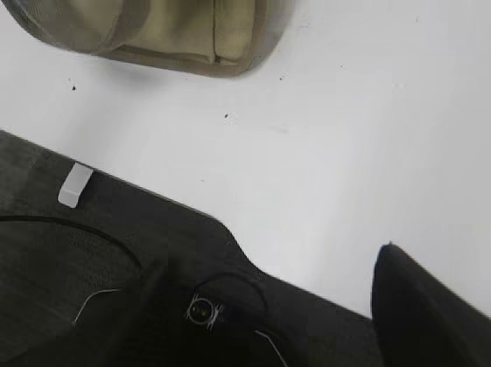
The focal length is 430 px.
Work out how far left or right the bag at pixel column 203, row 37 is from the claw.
left by 2.1 in

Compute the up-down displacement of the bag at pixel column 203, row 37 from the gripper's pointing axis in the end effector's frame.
up by 1.8 in

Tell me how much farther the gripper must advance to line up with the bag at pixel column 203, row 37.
about 10.6 in

